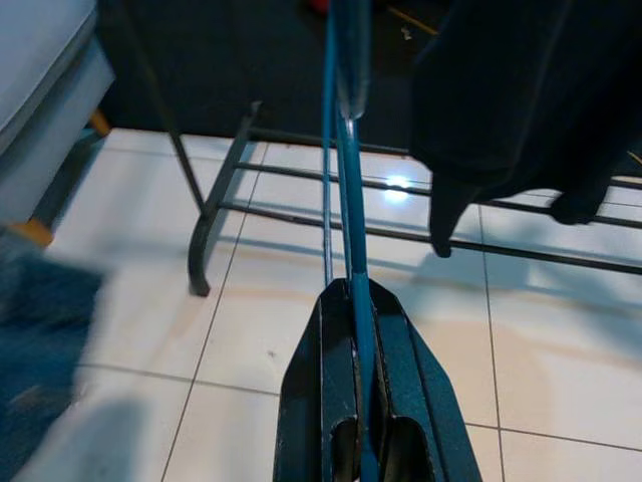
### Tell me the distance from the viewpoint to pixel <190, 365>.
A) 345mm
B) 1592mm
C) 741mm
C

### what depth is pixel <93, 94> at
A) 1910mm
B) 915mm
B

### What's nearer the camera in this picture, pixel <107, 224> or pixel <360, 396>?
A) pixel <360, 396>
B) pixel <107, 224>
A

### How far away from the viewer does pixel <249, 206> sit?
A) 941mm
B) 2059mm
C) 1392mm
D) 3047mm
A

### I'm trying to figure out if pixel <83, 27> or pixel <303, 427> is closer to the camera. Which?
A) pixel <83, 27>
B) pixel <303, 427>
B

